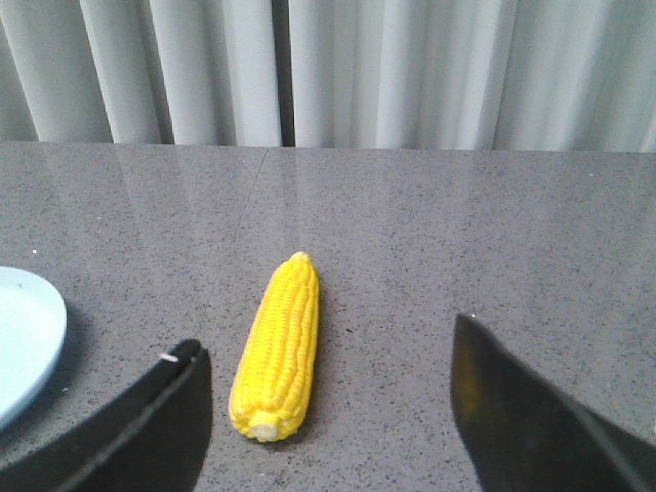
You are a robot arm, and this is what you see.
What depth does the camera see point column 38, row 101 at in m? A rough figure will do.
0.70

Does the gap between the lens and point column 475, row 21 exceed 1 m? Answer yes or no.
no

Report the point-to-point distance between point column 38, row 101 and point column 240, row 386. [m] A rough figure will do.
0.59

